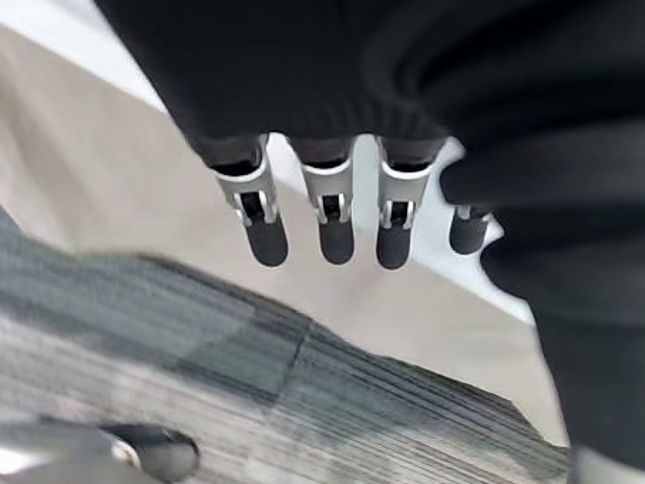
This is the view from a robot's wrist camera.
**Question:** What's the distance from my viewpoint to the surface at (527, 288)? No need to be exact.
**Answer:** The camera is 7cm from the surface at (527, 288).

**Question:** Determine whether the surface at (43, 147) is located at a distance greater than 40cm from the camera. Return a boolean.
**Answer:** False

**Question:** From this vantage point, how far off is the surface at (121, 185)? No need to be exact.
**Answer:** Roughly 26cm.

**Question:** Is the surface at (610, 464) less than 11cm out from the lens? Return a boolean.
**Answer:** True

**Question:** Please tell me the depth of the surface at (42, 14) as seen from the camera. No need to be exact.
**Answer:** The camera is 20cm from the surface at (42, 14).

